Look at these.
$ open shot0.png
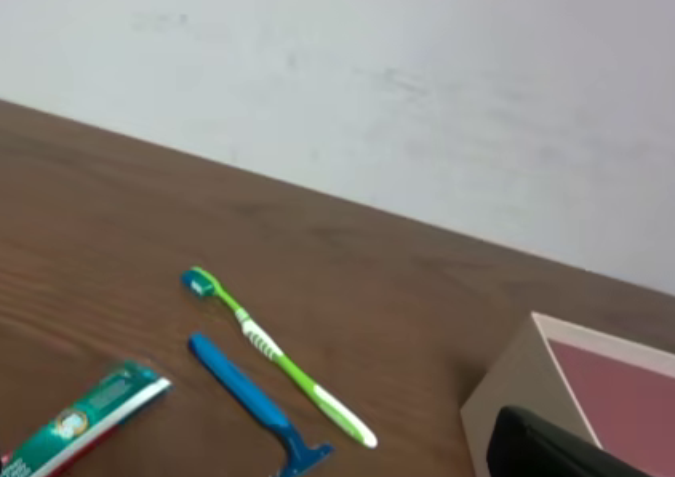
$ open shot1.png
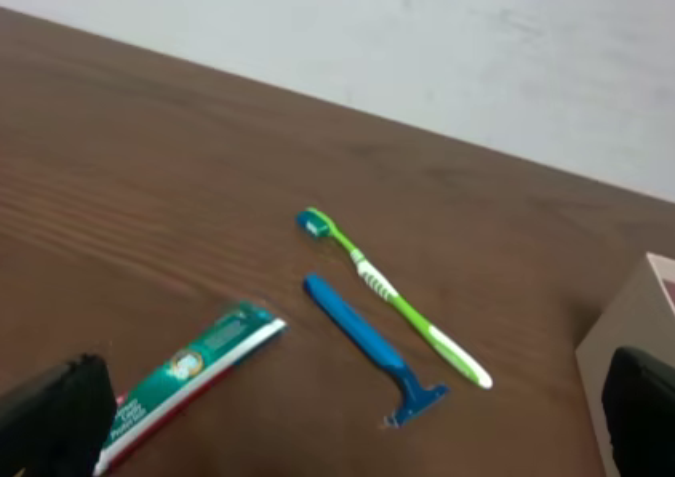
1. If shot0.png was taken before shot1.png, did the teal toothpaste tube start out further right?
no
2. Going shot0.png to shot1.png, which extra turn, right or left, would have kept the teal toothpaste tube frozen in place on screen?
right
